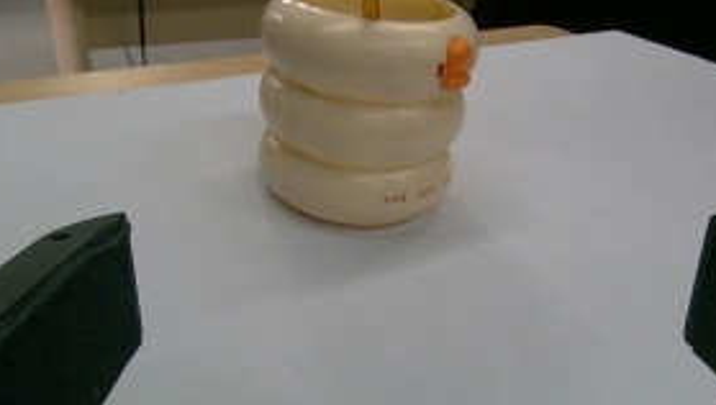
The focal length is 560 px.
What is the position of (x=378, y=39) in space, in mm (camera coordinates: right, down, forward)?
(8, -66, 229)

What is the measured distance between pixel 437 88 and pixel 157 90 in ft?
0.780

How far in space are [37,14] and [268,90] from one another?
2.990 m

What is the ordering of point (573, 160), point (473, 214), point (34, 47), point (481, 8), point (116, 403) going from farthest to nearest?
point (34, 47) > point (481, 8) > point (573, 160) > point (473, 214) > point (116, 403)

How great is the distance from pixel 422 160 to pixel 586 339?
0.347 ft

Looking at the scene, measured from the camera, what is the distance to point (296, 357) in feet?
0.668

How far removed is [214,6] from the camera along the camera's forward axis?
61.35 inches

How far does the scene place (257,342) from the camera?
208 mm

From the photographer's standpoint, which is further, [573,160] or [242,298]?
[573,160]

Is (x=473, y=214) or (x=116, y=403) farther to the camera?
(x=473, y=214)

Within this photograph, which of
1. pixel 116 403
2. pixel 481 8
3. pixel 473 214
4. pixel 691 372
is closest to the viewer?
pixel 116 403

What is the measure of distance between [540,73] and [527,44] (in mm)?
90

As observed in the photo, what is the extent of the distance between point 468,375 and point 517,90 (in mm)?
330

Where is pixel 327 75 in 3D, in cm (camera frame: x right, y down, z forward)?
(-1.3, -5.3, 23.4)

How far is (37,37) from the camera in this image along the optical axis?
2.429 metres

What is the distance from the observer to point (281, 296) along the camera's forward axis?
0.230 meters

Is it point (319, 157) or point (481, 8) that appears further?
point (481, 8)

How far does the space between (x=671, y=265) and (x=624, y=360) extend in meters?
0.086

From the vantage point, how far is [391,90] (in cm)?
23.5

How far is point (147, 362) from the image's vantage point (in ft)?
0.636

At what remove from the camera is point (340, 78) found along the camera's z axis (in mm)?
233

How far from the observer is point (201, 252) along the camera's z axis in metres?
0.249

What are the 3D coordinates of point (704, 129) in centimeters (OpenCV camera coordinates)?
(27.7, -5.8, 44.7)
